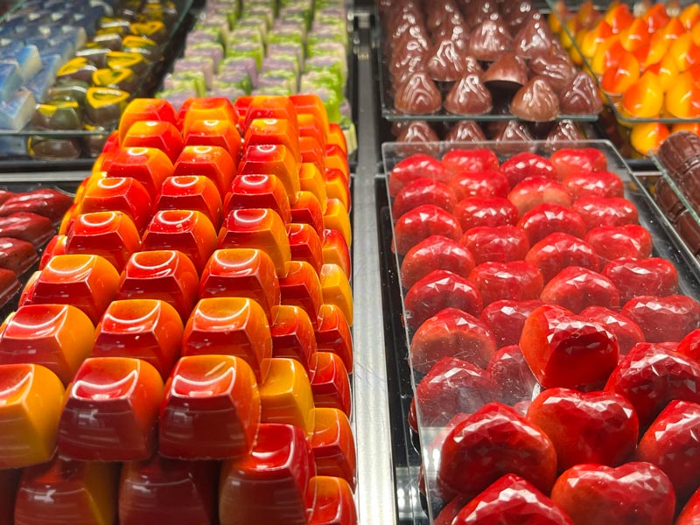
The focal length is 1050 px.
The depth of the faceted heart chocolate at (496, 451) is 317 mm.
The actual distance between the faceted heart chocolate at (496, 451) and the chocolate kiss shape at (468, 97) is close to 284 mm.
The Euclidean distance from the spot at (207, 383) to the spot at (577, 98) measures 325 mm.
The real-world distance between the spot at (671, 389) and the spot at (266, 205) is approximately 149 mm.
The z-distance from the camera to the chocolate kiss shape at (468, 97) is 560 mm.
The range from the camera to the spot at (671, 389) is 335 mm.
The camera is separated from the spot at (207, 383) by 302 mm.
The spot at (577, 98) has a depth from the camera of 556 mm.
